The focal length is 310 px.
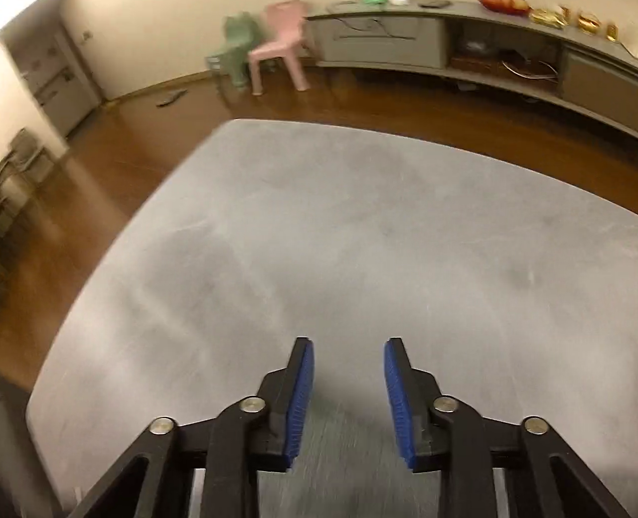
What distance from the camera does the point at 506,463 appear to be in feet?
0.202

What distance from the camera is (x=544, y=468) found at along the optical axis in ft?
0.154

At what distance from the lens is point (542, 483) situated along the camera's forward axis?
43 mm

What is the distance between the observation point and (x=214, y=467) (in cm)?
5.7

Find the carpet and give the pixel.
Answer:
[397, 227]

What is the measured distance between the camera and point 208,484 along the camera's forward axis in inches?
2.03
